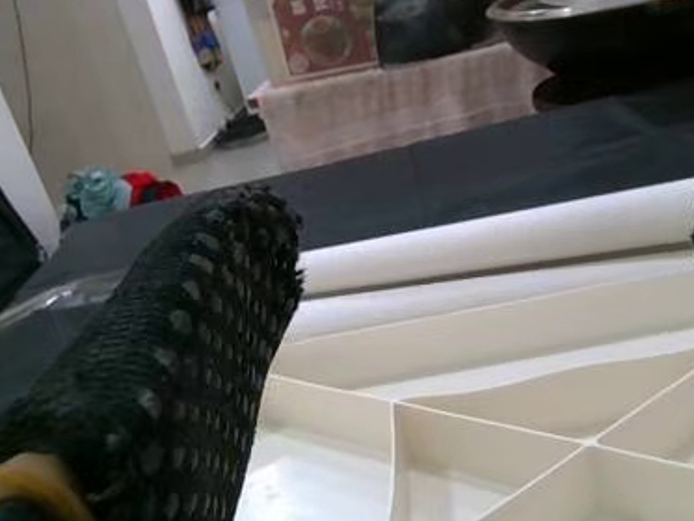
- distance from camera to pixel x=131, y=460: 6.2 cm
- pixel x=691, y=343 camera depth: 34.2 cm
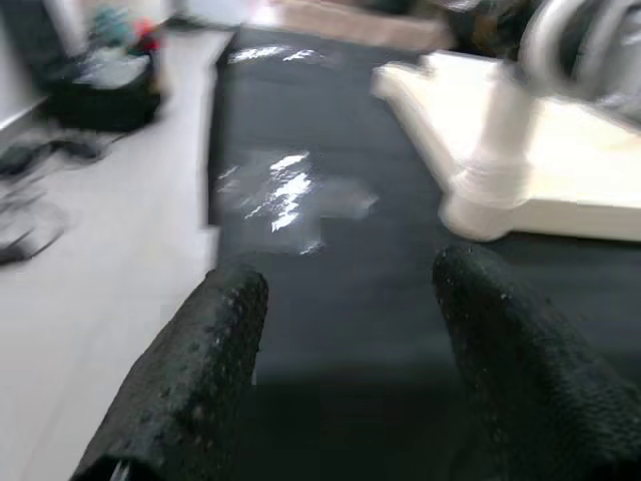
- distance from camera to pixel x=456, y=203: 26.3 cm
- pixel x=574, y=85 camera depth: 18.5 cm
